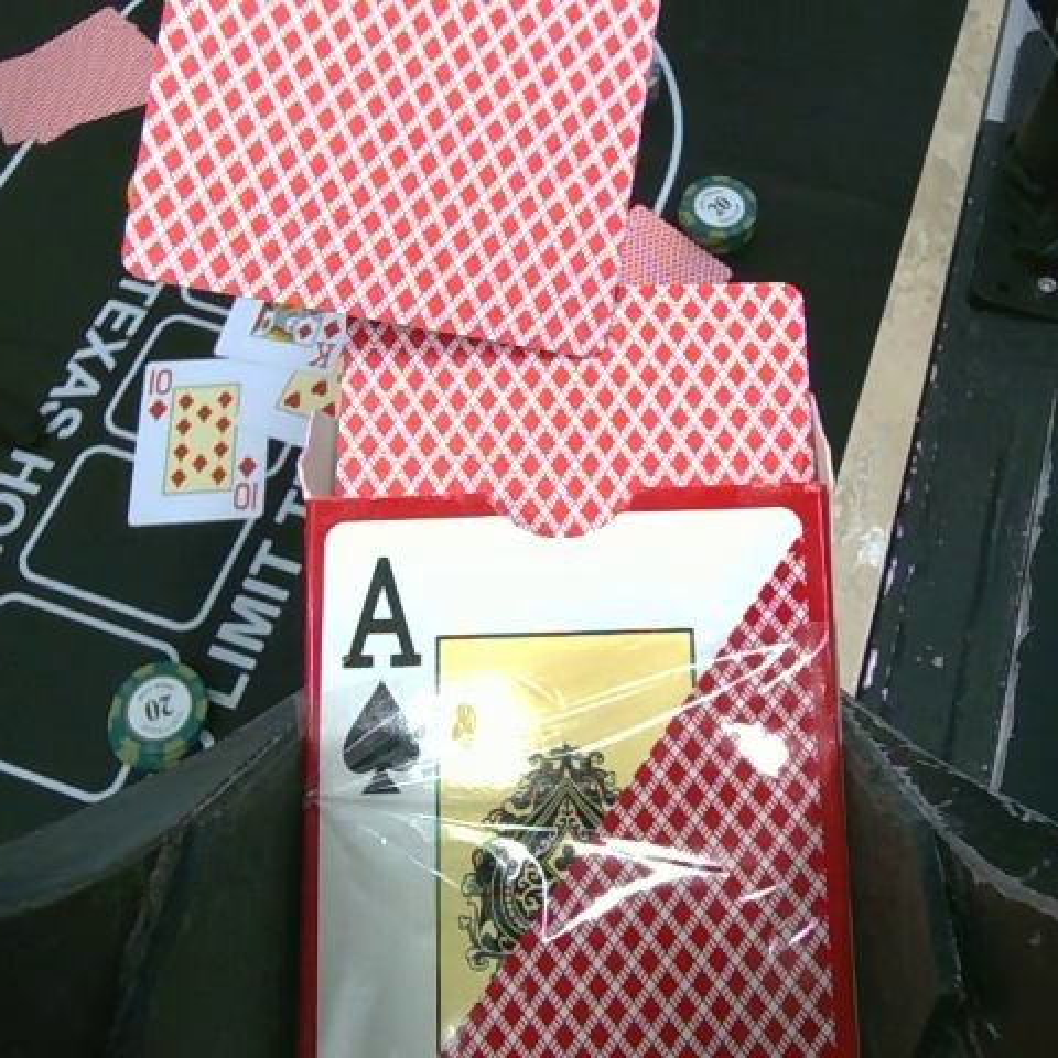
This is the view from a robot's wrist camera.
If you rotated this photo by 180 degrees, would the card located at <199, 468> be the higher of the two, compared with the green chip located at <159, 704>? no
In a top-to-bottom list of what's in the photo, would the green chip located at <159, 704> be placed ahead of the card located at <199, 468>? no
